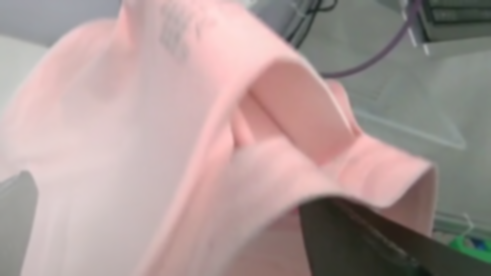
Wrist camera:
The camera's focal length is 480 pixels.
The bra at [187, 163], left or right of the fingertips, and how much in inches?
right by 0.3 inches
